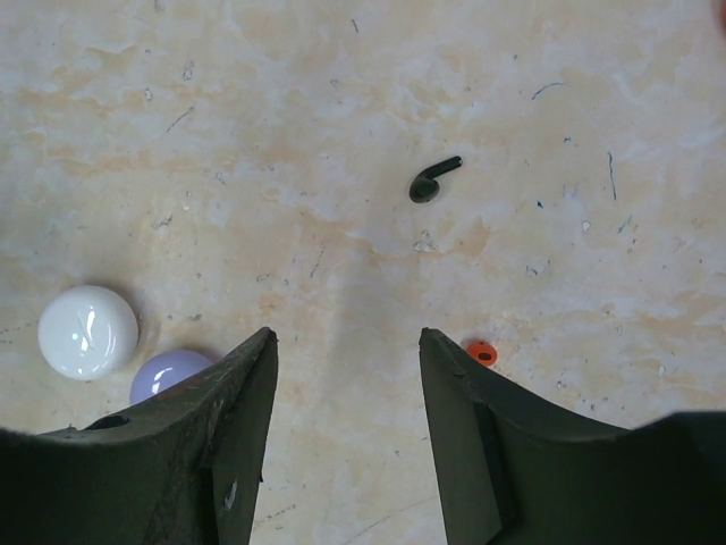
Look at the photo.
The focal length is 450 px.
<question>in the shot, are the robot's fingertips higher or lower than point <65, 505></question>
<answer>higher</answer>
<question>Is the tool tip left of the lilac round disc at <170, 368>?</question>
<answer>nope</answer>
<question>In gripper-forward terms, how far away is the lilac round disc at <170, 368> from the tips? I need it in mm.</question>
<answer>approx. 28mm</answer>
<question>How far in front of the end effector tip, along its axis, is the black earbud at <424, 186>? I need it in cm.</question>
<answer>approx. 9.4cm</answer>
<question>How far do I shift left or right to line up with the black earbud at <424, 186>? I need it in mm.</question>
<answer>34mm right</answer>
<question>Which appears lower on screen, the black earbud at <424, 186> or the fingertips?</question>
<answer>the fingertips</answer>
